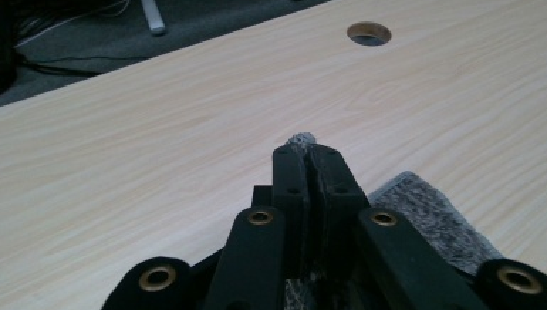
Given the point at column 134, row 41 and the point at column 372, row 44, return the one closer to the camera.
the point at column 372, row 44
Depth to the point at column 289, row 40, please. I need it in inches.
approx. 13.7 inches
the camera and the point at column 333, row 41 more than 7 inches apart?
yes
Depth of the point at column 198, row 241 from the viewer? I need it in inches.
approx. 8.2 inches
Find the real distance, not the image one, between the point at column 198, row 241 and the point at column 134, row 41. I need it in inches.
approx. 59.8 inches
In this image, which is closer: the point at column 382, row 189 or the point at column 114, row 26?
the point at column 382, row 189
